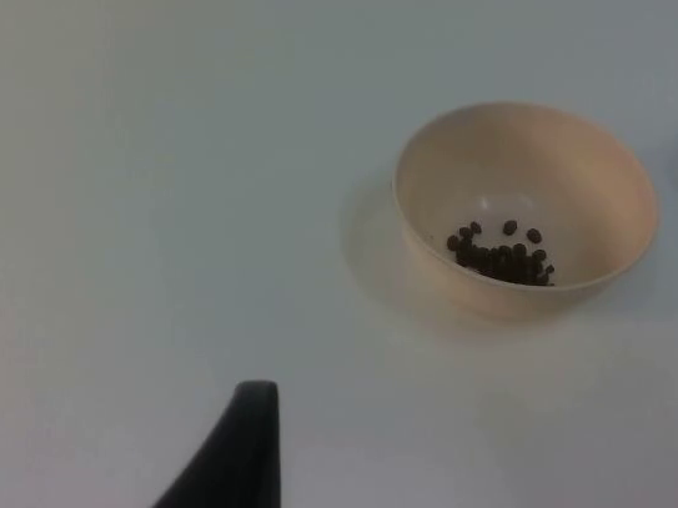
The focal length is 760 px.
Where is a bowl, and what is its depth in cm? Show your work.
Position in the image: (492, 164)
Edges: (412, 254), (629, 152)
Size in pixels = sqrt((629 - 412)^2 + (254 - 152)^2) = 240 px
True size ≈ 14.5 cm
Depth = focal length * true size / size in pixels = 760 * 14.5 / 240 = 45.9 cm
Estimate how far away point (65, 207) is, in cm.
52.4
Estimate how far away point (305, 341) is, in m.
0.454
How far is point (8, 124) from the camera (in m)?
0.580
